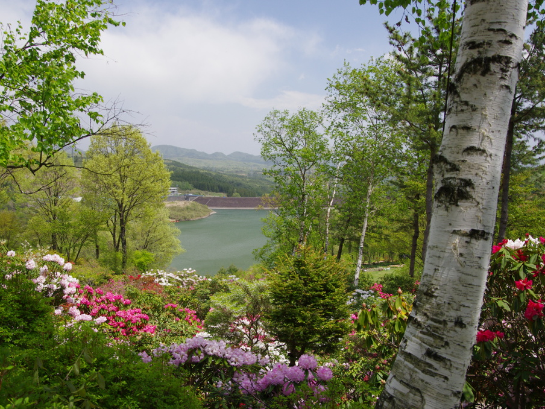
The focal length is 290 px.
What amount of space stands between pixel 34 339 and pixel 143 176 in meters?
15.8

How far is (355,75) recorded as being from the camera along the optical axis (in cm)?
1229

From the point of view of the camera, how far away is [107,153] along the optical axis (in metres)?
16.2

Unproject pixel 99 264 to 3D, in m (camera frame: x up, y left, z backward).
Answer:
(-3.17, 9.15, -15.40)

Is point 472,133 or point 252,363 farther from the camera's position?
point 252,363

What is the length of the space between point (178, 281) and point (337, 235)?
11.0 m

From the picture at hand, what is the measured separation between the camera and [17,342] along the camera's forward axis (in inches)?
69.2

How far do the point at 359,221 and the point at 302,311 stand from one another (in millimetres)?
14269

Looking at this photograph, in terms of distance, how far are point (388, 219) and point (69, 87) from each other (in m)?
15.6

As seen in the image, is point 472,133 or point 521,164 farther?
point 521,164

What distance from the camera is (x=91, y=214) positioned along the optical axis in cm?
1534

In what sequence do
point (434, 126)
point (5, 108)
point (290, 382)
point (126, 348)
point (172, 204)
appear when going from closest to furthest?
point (126, 348), point (290, 382), point (5, 108), point (434, 126), point (172, 204)

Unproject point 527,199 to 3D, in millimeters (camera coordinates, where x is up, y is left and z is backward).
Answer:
(236, -11997, -14011)

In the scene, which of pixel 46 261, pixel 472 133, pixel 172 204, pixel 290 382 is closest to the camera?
pixel 472 133

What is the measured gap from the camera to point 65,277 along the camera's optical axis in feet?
14.8

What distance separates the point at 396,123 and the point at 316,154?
3.79 metres

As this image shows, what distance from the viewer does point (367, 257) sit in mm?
35667

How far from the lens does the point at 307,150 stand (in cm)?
1275

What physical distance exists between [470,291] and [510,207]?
1409 cm

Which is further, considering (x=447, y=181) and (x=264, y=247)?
(x=264, y=247)

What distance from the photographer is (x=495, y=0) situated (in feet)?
3.99

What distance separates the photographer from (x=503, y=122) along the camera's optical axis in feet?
4.03

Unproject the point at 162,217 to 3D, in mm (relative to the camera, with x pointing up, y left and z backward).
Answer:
(-882, 7436, -19785)
